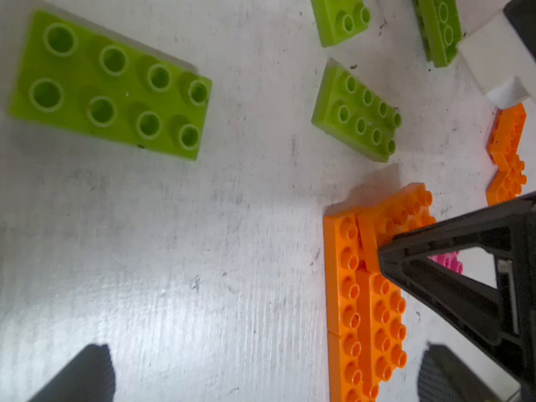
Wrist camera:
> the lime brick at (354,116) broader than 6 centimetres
no
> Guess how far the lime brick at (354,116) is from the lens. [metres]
around 0.205 metres
